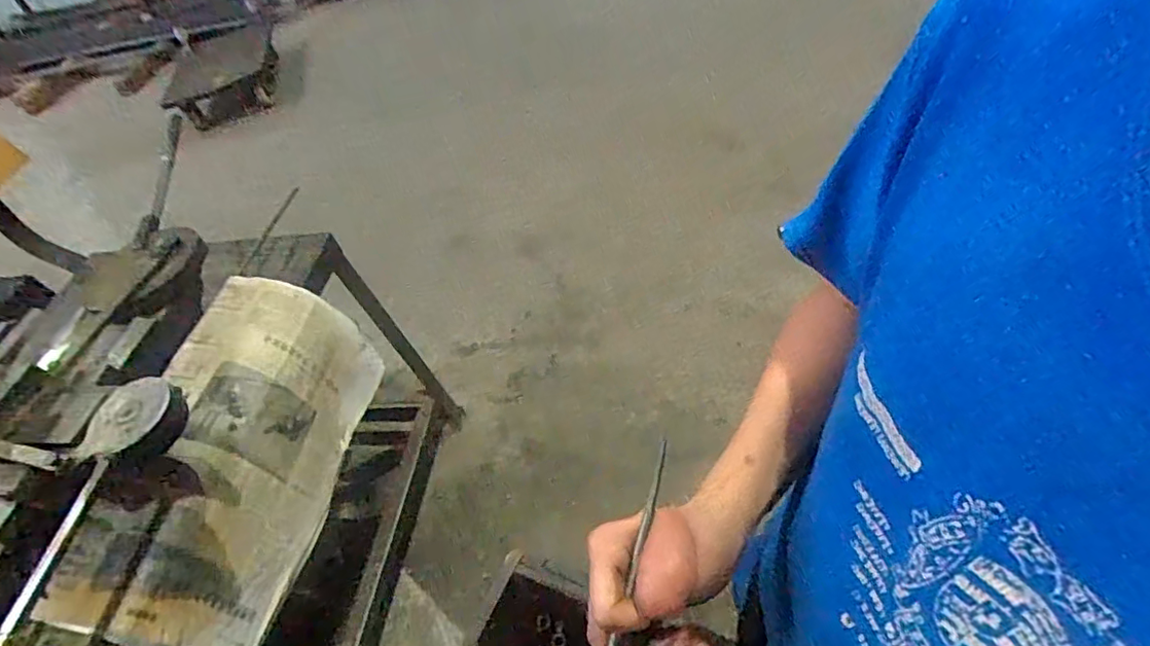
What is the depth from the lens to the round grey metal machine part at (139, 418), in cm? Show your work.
Edge pixels: (90, 419), (188, 419)
True size parallel to the image plane ≈ 11.4 cm
Apparent size = 188 - 90 = 98 px
Focal length ≈ 580 px
Distance from the camera = focal length * true size / apparent size = 580 * 11.4 / 98 = 67.5 cm
